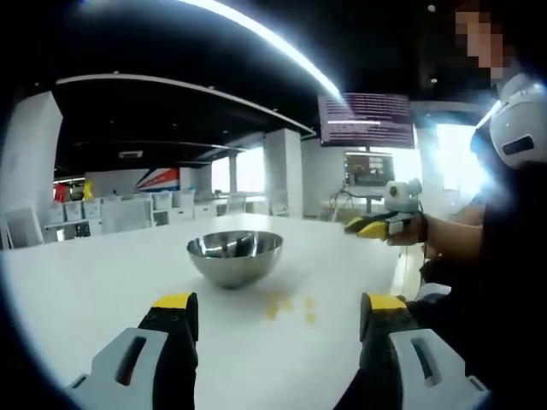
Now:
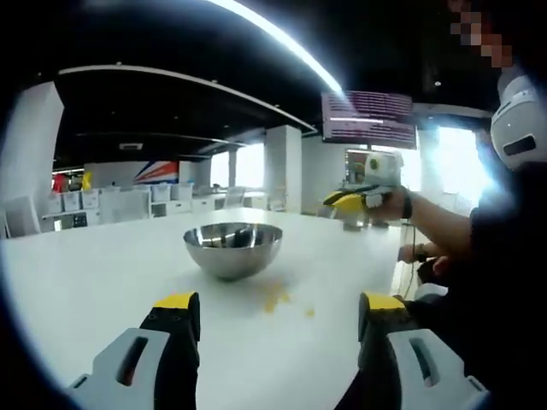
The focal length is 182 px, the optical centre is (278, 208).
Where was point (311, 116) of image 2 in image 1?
[309, 119]
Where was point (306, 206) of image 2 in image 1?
[307, 209]
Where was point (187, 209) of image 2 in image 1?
[189, 216]
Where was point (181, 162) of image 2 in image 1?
[181, 169]
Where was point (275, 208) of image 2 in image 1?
[277, 213]
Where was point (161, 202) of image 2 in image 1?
[163, 210]
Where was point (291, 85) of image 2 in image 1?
[289, 89]
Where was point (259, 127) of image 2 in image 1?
[258, 132]
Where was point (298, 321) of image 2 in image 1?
[300, 327]
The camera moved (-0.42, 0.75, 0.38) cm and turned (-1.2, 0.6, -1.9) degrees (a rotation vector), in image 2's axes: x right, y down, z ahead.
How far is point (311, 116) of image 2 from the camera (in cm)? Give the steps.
Same point in image 1: (309, 119)
Lens distortion: too large to triangulate
Depth: about 410.5 cm
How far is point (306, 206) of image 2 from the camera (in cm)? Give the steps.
Same point in image 1: (307, 209)
Lens distortion: small
With the camera's turn undone = (307, 209) rotated by (1.2, -0.6, 1.9) degrees = (305, 206)
Shift in x = 305 - 306 = -1 px, too small to triangulate
Depth: about 513.8 cm
